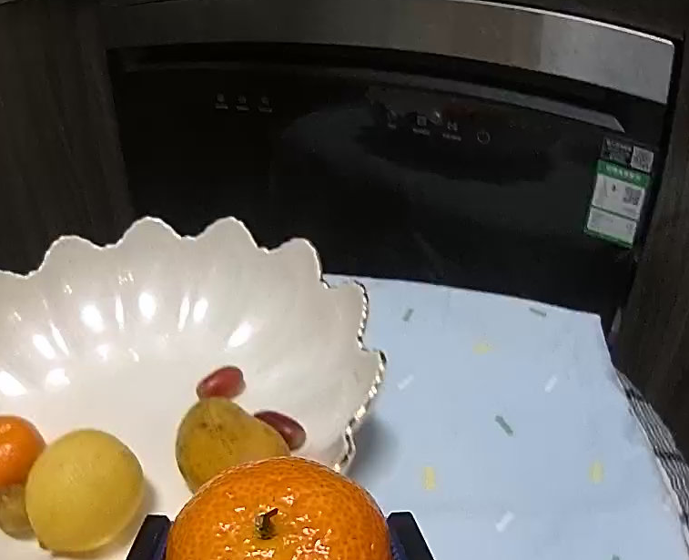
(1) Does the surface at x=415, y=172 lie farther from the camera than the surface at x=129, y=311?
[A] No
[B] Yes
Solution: [B] Yes
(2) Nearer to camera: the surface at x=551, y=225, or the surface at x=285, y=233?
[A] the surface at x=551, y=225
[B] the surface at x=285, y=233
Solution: [A] the surface at x=551, y=225
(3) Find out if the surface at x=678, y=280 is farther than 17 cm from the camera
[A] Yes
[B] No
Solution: [A] Yes
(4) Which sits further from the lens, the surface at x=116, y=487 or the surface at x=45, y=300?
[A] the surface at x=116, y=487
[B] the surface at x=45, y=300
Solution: [B] the surface at x=45, y=300
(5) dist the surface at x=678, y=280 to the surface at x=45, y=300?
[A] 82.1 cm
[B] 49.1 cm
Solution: [B] 49.1 cm
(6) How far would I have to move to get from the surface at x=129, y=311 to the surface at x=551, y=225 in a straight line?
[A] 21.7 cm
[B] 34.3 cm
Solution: [B] 34.3 cm
